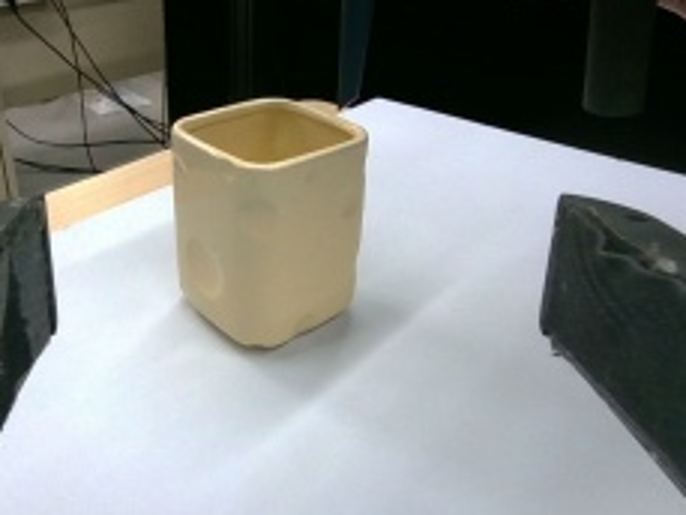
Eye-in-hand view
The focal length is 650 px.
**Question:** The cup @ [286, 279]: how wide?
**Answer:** Maybe 0.096 m.

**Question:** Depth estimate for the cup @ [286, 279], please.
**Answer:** 0.323 m.

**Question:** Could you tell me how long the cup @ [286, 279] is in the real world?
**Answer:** Probably 0.138 m.

